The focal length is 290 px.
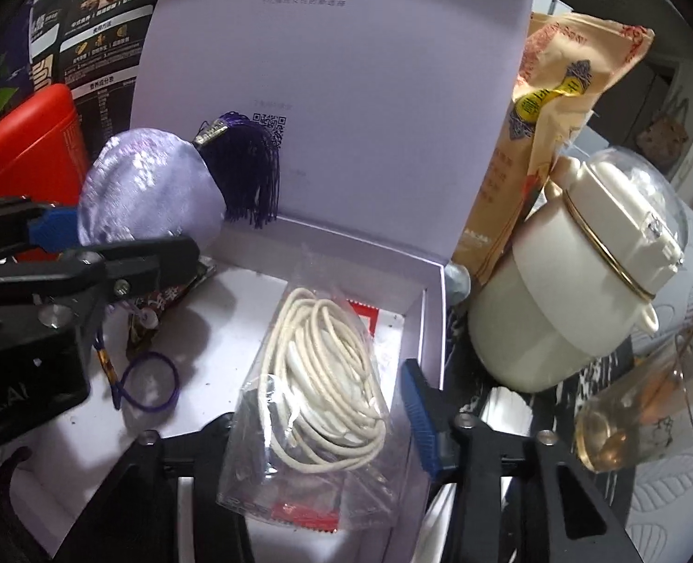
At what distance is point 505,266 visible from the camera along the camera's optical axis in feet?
0.49

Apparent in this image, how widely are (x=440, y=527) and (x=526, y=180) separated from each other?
7.12 inches

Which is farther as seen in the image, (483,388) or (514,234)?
(483,388)

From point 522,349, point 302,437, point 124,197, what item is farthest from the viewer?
point 522,349

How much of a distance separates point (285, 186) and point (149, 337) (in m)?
0.12

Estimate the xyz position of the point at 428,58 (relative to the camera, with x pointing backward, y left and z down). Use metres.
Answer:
(-0.099, -0.037, -0.104)

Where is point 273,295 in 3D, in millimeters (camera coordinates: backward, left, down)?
(-184, 48, 9)

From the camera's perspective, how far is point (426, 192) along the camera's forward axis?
0.13 m

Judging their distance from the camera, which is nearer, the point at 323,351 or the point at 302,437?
the point at 302,437

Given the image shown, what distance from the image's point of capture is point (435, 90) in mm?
107

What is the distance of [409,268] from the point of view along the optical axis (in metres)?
0.16

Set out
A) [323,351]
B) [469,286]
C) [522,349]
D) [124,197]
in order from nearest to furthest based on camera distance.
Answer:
[124,197] → [323,351] → [522,349] → [469,286]

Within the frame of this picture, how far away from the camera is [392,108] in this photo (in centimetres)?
11.5

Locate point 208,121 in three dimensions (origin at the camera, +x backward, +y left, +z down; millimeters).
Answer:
(-128, 76, -90)

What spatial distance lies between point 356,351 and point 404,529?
8.3cm

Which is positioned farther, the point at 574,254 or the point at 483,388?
the point at 483,388

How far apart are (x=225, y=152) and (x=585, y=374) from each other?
0.33 meters

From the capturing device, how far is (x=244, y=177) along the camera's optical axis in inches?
5.11

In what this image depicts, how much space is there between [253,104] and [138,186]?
7.9 centimetres

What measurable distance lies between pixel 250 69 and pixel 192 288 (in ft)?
0.45

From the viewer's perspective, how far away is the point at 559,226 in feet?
0.36

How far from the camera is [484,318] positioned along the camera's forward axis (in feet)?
0.54

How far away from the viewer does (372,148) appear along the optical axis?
0.414ft
